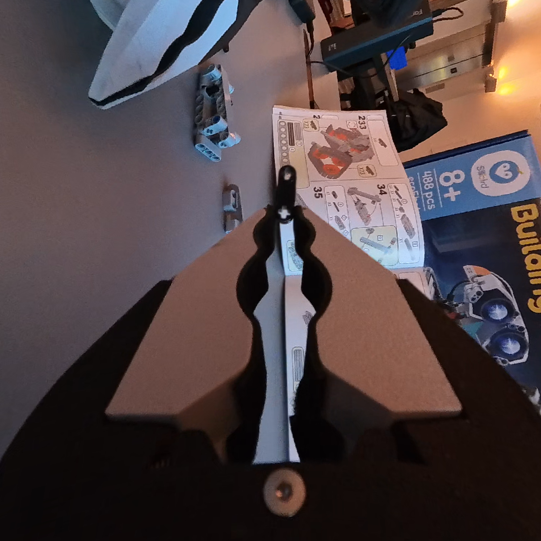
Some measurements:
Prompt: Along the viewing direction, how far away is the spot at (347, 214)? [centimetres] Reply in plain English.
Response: The spot at (347, 214) has a depth from the camera of 31.3 cm.

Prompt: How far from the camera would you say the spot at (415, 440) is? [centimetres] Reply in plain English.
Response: The distance between the lens and the spot at (415, 440) is 6.1 cm.

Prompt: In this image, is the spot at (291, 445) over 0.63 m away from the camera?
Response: No

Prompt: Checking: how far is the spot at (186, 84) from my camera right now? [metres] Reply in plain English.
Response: Relative to the camera, the spot at (186, 84) sits at a depth of 0.238 m.

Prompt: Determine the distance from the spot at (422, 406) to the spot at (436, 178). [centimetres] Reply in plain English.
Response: The estimated distance from the spot at (436, 178) to the spot at (422, 406) is 31.4 cm.

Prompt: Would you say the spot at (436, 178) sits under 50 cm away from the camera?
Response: Yes

